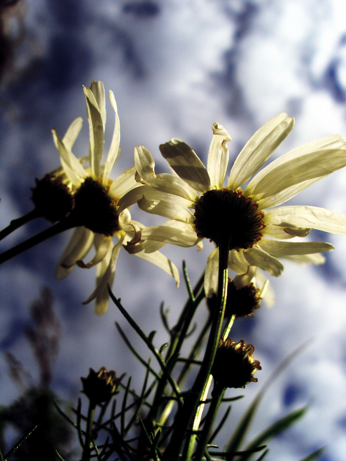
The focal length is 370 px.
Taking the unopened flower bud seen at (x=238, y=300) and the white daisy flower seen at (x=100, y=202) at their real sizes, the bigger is the white daisy flower.
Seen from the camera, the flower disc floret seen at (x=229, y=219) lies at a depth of 2.4 inches.
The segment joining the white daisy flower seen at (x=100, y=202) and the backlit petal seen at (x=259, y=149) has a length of 1.4 inches.
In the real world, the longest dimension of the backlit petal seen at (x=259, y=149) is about 0.6 inches.
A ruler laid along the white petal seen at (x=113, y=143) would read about 0.8 inches.
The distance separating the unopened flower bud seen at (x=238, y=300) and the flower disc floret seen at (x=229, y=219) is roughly 0.6 inches.
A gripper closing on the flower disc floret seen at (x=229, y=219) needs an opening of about 0.5 inches.
